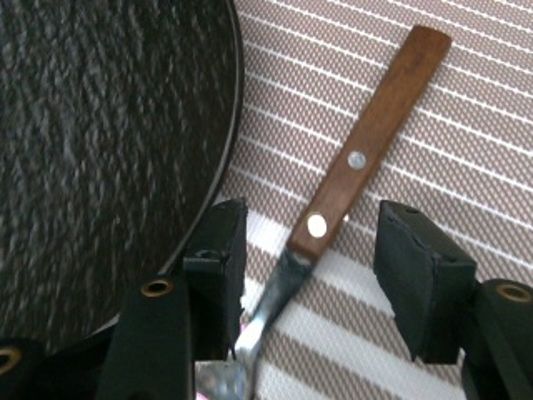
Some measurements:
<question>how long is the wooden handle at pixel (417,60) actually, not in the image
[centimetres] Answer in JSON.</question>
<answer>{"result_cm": 9.8}</answer>
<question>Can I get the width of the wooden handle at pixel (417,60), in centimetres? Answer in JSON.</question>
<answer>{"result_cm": 1.4}</answer>
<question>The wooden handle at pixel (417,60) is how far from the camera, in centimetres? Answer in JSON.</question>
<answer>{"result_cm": 13.4}</answer>
